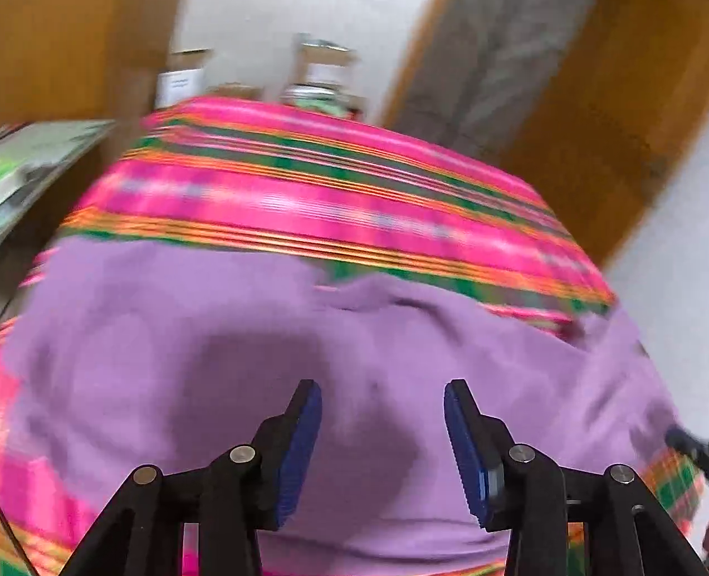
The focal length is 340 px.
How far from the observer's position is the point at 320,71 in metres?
1.042

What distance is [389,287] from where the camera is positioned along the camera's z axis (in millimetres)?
262

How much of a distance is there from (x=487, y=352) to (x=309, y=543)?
0.188 metres

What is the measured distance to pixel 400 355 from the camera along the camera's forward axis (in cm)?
23.5

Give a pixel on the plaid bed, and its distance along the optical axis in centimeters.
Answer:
(333,194), 38.7 centimeters

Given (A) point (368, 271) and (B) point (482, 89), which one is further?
(B) point (482, 89)

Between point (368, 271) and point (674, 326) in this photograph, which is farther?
point (674, 326)

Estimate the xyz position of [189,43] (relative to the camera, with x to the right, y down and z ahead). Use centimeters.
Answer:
(-69.7, -99.0, 104.1)

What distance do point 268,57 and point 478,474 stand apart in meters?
1.454

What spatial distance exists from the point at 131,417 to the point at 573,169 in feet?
4.898

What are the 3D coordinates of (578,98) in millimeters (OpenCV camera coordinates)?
(954, -847, 1130)

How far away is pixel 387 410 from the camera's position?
0.206 meters

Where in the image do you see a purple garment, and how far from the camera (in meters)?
(255, 338), 0.214 meters

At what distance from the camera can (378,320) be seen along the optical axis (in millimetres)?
249

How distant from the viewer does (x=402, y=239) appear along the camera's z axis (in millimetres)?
366

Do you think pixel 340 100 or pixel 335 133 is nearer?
pixel 335 133

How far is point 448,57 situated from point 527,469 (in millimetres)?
1678

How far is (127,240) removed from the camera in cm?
25.2

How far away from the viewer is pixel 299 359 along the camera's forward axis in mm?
214

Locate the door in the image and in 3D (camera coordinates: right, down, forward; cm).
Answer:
[639, 100], at (96.8, -67.6, 77.6)
